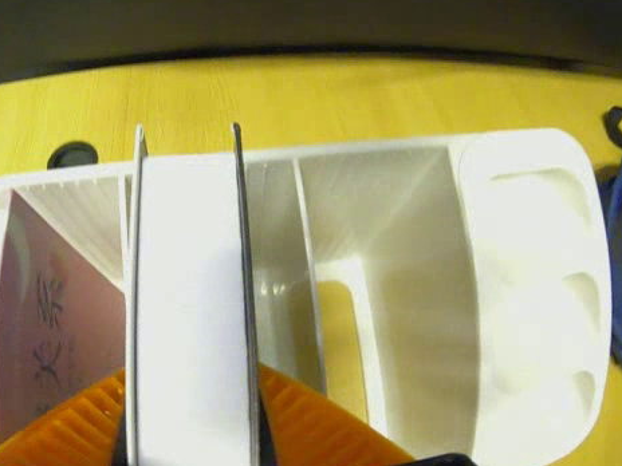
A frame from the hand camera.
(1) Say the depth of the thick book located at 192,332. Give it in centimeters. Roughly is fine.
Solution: About 12 centimeters from the camera.
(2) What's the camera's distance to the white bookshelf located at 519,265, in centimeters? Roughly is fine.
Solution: Roughly 22 centimeters.
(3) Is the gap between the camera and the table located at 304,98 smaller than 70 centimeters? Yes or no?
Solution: Yes
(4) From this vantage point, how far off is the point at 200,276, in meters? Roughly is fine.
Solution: Maybe 0.13 meters.
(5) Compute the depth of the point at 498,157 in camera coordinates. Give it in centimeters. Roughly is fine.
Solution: It's 23 centimeters away.
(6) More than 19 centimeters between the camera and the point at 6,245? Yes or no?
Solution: No
